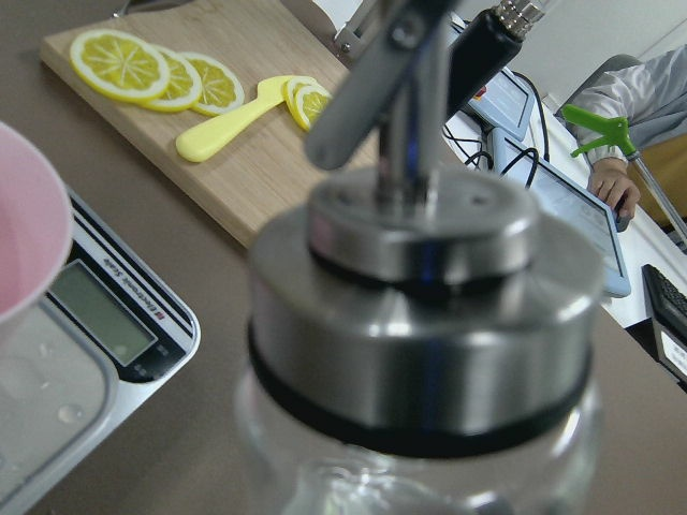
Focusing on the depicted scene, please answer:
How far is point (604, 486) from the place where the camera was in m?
0.411

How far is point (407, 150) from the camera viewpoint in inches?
6.19

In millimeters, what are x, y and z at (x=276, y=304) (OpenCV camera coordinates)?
(-25, 18, 185)

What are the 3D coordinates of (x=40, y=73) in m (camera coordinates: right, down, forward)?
(-0.187, -0.112, 0.303)

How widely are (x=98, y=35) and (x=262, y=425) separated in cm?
25.9

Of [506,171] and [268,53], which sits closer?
[268,53]

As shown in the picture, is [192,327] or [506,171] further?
[506,171]

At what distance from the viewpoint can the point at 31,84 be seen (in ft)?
0.970

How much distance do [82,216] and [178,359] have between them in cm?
8.7

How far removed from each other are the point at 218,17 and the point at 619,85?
107.1cm

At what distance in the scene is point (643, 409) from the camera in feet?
1.666

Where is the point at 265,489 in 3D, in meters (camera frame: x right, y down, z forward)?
(-0.039, 0.114, 0.242)

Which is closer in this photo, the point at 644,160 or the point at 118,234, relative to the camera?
the point at 118,234

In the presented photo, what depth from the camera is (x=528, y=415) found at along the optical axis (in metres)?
0.205

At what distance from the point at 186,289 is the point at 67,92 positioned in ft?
0.480

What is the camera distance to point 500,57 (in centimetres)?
62.5

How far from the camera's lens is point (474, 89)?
0.670 meters

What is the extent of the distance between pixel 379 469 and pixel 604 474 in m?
0.313

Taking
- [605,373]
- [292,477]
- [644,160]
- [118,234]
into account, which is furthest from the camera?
[644,160]

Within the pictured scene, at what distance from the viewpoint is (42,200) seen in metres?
0.144

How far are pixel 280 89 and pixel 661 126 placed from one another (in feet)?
3.680

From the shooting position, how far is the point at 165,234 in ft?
0.971

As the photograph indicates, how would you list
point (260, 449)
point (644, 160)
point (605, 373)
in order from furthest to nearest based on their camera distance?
1. point (644, 160)
2. point (605, 373)
3. point (260, 449)
